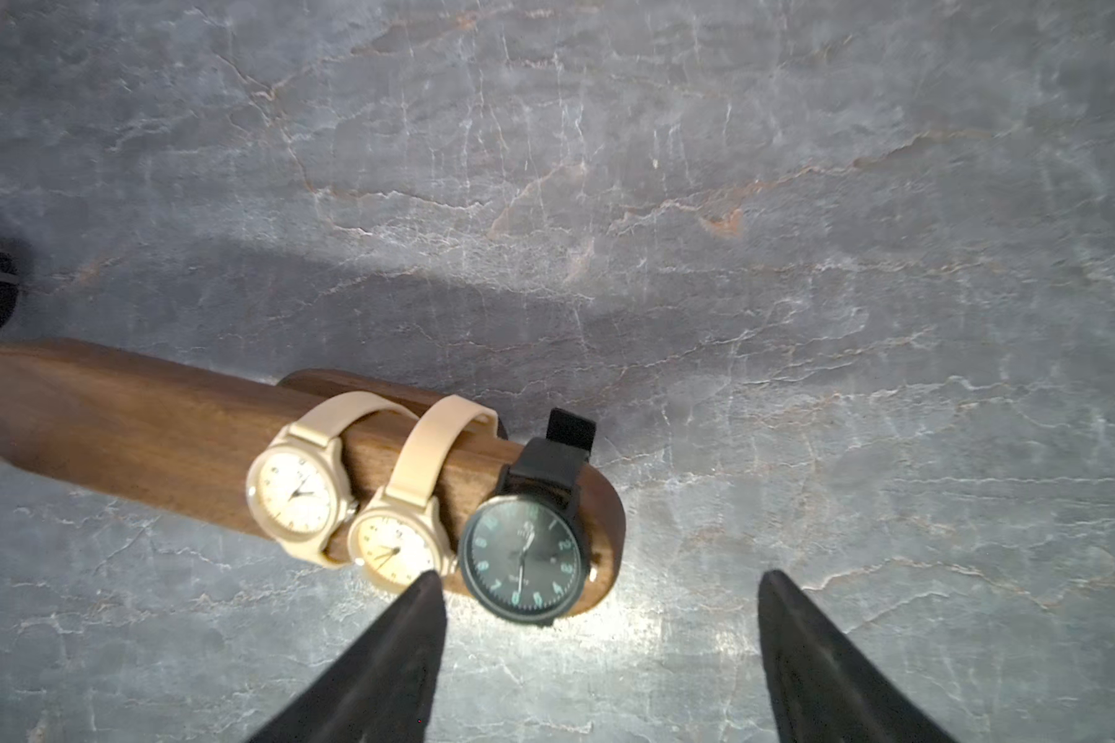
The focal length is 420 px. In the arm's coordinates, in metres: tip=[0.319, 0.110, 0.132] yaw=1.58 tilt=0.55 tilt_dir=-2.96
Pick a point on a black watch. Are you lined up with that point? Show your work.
Black watch: at (524, 559)
Spot straight below the gripper: (611, 545)
Gap right in the image ≈ -0.026 m
Gap up in the image ≈ -0.004 m
Image right, in the arm's axes = (cos(yaw), sin(yaw)) = (cos(1.58), sin(1.58)) = (-0.009, 1.000)
Image up, in the arm's axes = (-sin(yaw), cos(yaw)) = (-1.000, -0.009)
Move = gap right · image right + gap up · image up = -0.026 · (-0.009, 1.000) + (-0.004) · (-1.000, -0.009) = (0.004, -0.026) m
New position = tip + move = (0.319, 0.110) + (0.004, -0.026) = (0.323, 0.084) m
Distance to move = √(0.004² + (-0.026)²) = 0.026 m
Lined up (within 0.02 m)? 0.026 ≥ 0.02, so no
